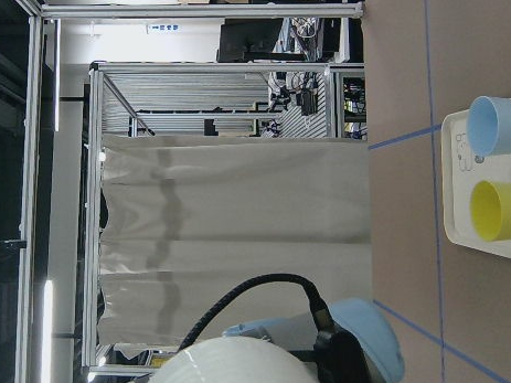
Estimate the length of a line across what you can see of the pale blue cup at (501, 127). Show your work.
Actual size: about 6.7 cm
Edge pixels: (501, 98), (501, 153)
Size in pixels = 153 - 98 = 55 px
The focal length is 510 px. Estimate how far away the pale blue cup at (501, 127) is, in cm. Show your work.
Distance from the camera = focal length * actual size / size in pixels = 510 * 6.7 / 55 = 62.1 cm
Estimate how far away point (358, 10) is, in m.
1.394
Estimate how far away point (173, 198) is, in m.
1.961
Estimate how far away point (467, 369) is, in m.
0.843
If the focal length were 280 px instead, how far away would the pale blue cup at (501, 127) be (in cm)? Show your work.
Distance from the camera = focal length * actual size / size in pixels = 280 * 6.7 / 55 = 34.1 cm
